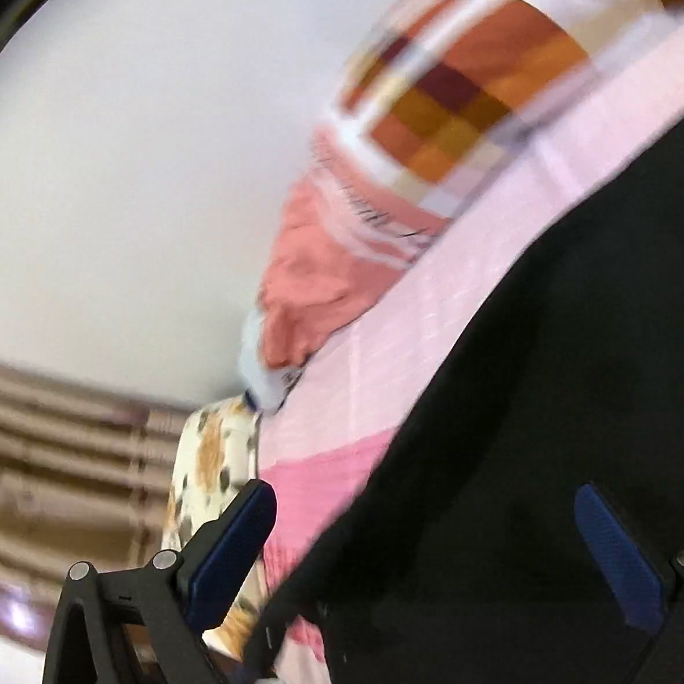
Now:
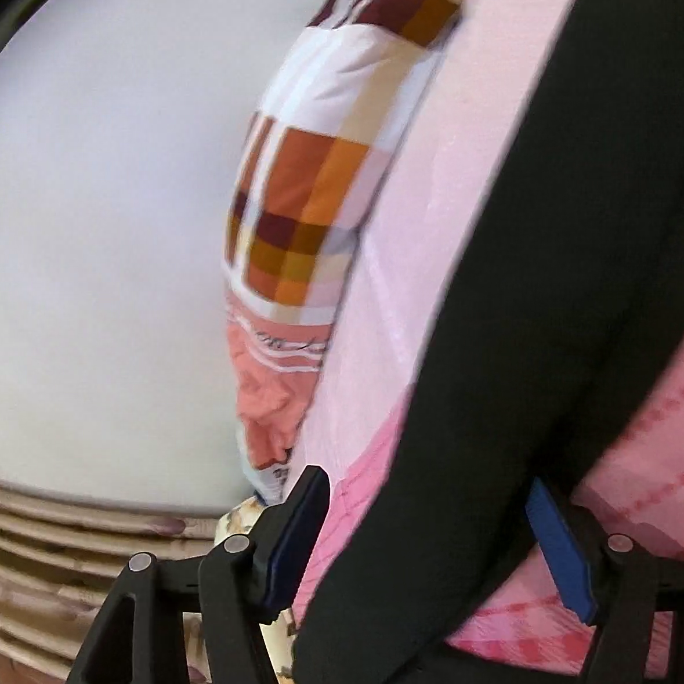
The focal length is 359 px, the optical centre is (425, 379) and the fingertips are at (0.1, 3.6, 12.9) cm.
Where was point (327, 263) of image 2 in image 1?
[485, 149]
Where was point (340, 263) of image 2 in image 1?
[493, 157]
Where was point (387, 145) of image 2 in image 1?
[605, 63]
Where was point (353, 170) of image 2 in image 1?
[560, 70]
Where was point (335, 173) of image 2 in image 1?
[546, 63]
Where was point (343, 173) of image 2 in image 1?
[551, 67]
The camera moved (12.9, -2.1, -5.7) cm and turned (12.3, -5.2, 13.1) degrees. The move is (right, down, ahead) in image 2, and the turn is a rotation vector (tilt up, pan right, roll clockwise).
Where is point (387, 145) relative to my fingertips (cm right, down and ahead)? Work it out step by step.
Same point in image 1: (605, 63)
Lens distortion: too large to triangulate
Depth by eye ~ 25.7 cm
Right of the camera ~ -3.2 cm
Down from the camera ~ -19.9 cm
Offset = (right, down, depth) - fingertips = (-3.2, -19.9, 25.7) - (0.1, 3.6, 12.9) = (-3.3, -23.5, 12.8) cm
Between the fingers? no
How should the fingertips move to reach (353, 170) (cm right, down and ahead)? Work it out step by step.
Same point in image 1: (560, 70)
Lens distortion: too large to triangulate
Depth by eye ~ 26.7 cm
Right of the camera ~ -6.2 cm
Down from the camera ~ -18.0 cm
Offset = (right, down, depth) - fingertips = (-6.2, -18.0, 26.7) - (0.1, 3.6, 12.9) = (-6.3, -21.6, 13.8) cm
Between the fingers? no
